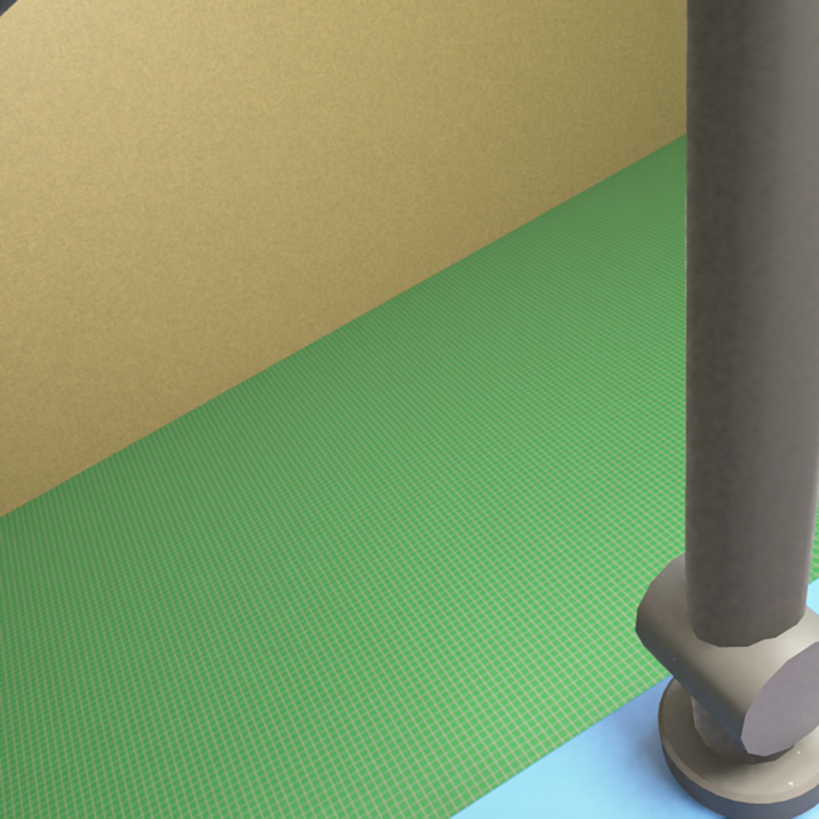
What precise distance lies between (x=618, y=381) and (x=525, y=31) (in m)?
1.329

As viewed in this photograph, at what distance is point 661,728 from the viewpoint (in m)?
0.681

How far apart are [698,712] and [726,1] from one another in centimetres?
48.4

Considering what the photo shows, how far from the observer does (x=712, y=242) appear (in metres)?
0.427

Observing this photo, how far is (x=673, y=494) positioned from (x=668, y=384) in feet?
1.374

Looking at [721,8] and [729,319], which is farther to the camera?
[729,319]

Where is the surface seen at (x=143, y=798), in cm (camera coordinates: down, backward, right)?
(78.6, -180.9, -53.6)

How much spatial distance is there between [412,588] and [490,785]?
20.78 inches

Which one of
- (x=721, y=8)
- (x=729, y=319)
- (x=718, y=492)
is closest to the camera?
(x=721, y=8)

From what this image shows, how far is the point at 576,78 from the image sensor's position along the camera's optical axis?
10.515 feet

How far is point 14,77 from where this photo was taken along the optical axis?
2284 mm

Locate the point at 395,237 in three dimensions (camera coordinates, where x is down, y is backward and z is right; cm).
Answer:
(-58.9, -307.7, -4.6)

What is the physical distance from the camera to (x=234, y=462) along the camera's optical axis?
8.654 ft

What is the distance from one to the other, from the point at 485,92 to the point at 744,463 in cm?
277.4

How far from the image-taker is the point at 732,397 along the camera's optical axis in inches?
18.32

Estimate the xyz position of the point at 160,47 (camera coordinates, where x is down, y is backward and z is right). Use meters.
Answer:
(-0.985, -2.437, -0.676)

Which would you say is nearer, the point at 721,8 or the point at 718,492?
the point at 721,8

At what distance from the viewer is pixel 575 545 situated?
2.039 meters

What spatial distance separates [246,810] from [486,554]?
74.8 cm

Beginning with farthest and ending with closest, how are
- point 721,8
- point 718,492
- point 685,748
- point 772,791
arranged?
1. point 685,748
2. point 772,791
3. point 718,492
4. point 721,8

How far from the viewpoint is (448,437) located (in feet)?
8.089

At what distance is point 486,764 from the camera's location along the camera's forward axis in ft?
5.487
